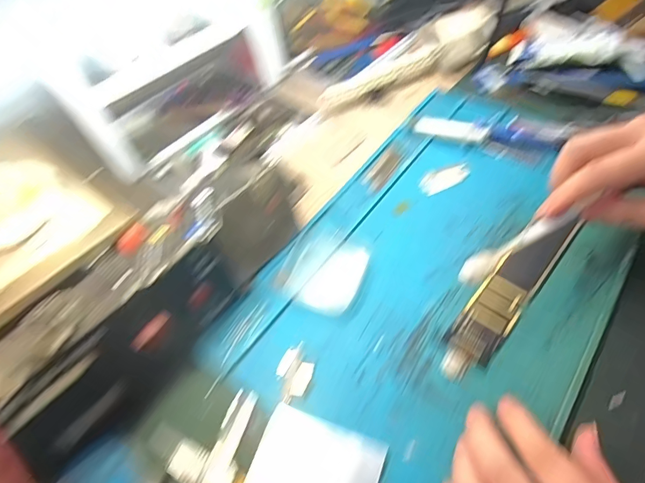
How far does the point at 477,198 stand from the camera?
14.98 inches

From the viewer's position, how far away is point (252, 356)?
1.058 ft

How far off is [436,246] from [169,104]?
0.372 meters

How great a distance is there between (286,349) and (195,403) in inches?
2.83

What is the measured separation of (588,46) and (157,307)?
51.9 cm

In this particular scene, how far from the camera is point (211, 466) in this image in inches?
11.04

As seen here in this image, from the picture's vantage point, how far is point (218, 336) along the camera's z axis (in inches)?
13.16

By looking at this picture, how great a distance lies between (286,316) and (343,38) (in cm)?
40.9

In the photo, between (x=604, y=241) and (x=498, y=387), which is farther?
(x=604, y=241)

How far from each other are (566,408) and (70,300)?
31.5cm

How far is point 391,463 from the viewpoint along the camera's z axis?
26.0cm

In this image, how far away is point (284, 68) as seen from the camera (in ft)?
1.767

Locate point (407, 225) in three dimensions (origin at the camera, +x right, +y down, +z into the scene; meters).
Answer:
(0.077, -0.015, 0.374)

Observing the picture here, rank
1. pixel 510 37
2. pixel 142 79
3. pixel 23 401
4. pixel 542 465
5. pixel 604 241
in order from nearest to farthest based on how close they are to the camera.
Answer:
pixel 542 465 < pixel 23 401 < pixel 604 241 < pixel 142 79 < pixel 510 37

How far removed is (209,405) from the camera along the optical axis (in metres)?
0.308

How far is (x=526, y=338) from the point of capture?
0.289 meters

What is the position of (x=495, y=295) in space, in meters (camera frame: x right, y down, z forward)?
(0.133, 0.041, 0.313)

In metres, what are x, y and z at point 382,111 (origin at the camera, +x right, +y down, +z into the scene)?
(0.073, -0.155, 0.501)

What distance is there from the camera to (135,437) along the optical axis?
0.291 m

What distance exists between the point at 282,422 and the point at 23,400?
0.477ft

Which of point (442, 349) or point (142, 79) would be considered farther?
point (142, 79)

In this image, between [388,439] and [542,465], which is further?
[388,439]

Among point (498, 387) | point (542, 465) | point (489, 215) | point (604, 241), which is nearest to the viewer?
point (542, 465)
